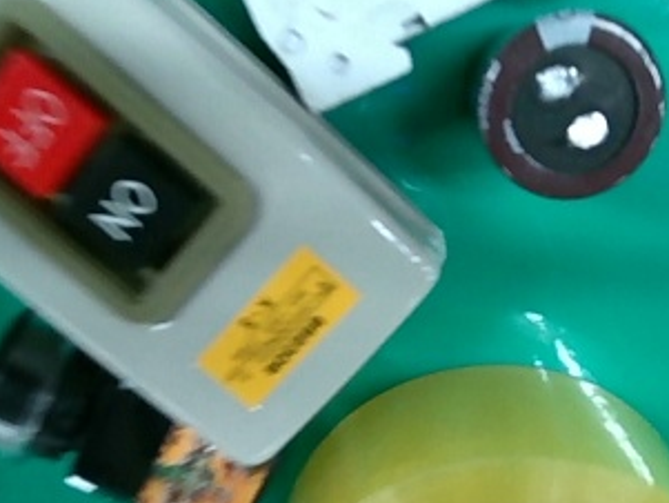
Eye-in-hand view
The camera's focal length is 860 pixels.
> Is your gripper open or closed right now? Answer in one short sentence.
I can't tell, because no gripper fingers are clearly visible in this view.
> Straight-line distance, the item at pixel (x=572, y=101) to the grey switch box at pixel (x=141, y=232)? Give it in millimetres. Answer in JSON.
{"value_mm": 75}
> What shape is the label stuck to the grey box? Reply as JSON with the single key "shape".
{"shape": "rectangle"}
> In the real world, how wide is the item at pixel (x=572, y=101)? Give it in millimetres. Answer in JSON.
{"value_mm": 30}
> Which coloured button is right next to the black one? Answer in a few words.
The red button
